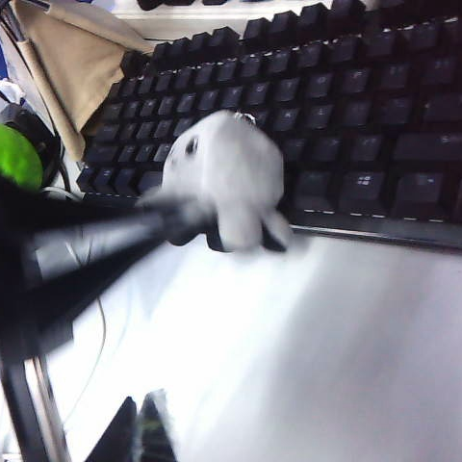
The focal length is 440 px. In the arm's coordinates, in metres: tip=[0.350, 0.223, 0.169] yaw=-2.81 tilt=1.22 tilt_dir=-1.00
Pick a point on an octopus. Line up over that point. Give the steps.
Octopus: at (226, 173)
Where the gripper would land: below the picture
Gap right in the picture: about -0.001 m
Gap up in the picture: about 0.107 m
Picture right, in the arm's axes = (cos(yaw), sin(yaw)) = (cos(-2.81), sin(-2.81)) = (-0.946, -0.326)
Picture up, in the arm's axes = (-sin(yaw), cos(yaw)) = (0.326, -0.946)
Move = gap right * picture right + gap up * picture up = -0.001 * (-0.946, -0.326) + 0.107 * (0.326, -0.946) = (0.036, -0.101) m
Target = tip + move = (0.350, 0.223) + (0.036, -0.101) = (0.386, 0.122) m
Length of the move = sqrt(0.036^2 + (-0.101)^2) = 0.107 m
Lined up before the move (within 0.02 m)? 0.107 >= 0.02, so no
